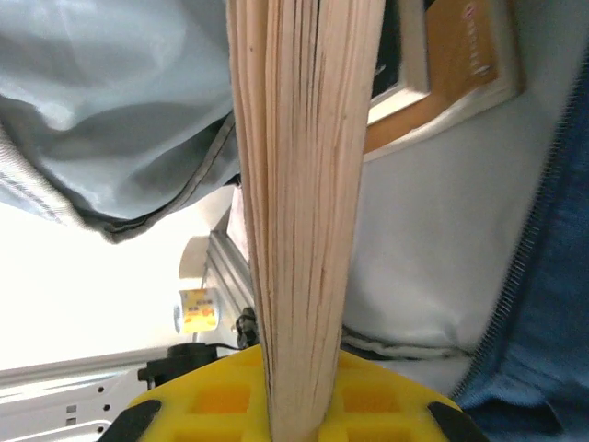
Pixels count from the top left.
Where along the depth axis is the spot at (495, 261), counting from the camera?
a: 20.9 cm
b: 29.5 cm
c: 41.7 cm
a: 20.9 cm
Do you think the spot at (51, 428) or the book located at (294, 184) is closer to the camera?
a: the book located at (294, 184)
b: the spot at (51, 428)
a: the book located at (294, 184)
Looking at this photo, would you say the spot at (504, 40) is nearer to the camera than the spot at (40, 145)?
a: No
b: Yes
a: No
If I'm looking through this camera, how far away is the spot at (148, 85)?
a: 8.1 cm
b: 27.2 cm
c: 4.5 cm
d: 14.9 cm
d: 14.9 cm
